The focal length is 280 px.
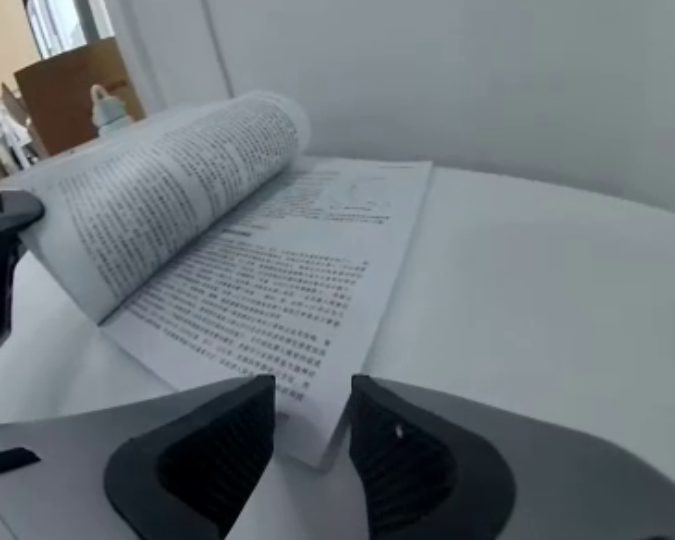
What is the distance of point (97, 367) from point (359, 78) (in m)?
0.450

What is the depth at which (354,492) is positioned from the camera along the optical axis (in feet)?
0.307

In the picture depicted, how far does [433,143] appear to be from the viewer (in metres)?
0.374

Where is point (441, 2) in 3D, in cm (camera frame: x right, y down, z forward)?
(13.5, -31.3, 24.0)

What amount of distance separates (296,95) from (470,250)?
0.407 m

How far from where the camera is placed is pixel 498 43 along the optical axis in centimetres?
24.6

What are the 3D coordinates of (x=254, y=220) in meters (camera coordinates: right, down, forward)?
(-0.070, -0.041, 0.224)

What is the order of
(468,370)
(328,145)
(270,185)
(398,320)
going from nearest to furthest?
(468,370), (398,320), (270,185), (328,145)

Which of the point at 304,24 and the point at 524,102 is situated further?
the point at 304,24

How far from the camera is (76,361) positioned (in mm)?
142

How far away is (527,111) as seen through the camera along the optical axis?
285 mm

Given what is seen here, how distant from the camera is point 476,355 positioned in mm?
122

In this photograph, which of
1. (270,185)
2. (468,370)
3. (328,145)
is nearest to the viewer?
(468,370)

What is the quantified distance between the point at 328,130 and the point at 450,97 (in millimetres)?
207

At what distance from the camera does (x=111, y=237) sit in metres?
0.144

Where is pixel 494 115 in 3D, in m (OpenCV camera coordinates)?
(0.209, -0.193, 0.308)

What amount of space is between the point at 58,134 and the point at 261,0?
0.675 meters

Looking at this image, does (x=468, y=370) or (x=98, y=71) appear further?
(x=98, y=71)

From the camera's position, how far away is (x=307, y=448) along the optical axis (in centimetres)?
10.6

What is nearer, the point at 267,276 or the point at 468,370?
the point at 468,370

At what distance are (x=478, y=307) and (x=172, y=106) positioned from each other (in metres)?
0.791

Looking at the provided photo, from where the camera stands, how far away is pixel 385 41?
0.990 ft

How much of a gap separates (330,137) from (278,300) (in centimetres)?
37.8
